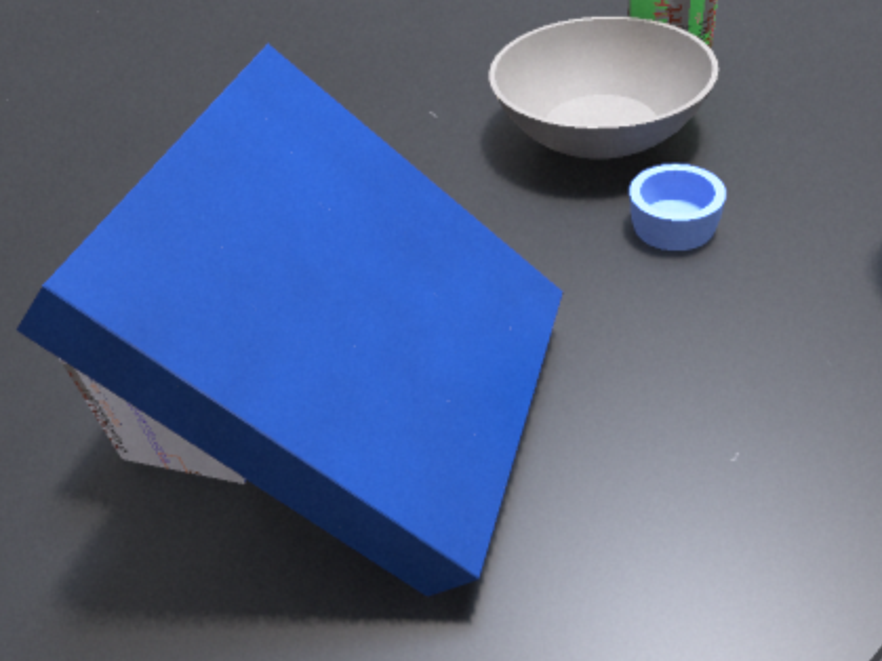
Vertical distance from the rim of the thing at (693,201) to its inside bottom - 0.017m
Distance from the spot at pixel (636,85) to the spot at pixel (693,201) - 0.113m
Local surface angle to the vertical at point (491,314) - 45°
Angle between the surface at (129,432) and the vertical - 0°
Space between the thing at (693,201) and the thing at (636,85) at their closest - 0.018m
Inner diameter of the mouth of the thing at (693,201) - 0.036m
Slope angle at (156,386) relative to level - 90°
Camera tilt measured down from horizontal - 45°
